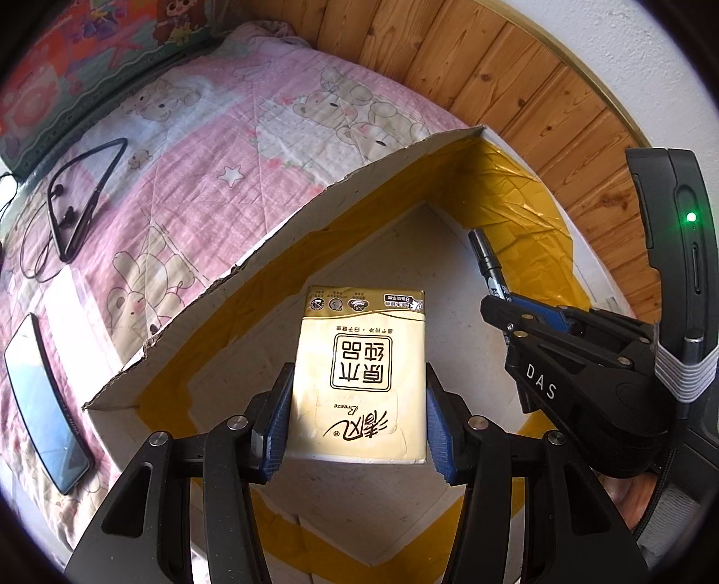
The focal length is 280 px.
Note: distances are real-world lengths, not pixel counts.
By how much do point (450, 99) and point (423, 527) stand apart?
2.040ft

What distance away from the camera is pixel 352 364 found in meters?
0.10

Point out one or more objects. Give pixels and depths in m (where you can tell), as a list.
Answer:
- pink bear-print quilt (188, 135): 0.238 m
- black neckband earphone (84, 197)
- gold tissue pack (360, 373): 0.099 m
- open white cardboard box (278, 242)
- phone (45, 409)

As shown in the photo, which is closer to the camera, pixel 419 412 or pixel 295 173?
pixel 419 412

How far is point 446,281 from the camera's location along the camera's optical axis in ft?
0.85

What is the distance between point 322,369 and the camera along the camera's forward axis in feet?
0.33

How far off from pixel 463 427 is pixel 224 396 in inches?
6.74

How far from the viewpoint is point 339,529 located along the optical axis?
16.6 centimetres

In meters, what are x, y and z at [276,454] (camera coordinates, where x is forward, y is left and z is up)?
(0.071, 0.024, -0.047)

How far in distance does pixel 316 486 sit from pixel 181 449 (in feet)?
0.50

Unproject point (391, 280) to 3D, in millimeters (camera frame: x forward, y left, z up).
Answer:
(243, -31, 15)

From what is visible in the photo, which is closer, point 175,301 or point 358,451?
point 358,451

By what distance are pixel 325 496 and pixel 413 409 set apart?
147mm

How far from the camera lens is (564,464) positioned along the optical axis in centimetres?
4.7

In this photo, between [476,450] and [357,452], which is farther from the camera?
[357,452]

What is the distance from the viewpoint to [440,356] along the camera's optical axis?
0.768ft

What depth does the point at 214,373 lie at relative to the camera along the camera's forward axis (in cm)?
18.1

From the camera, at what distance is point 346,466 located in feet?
0.61
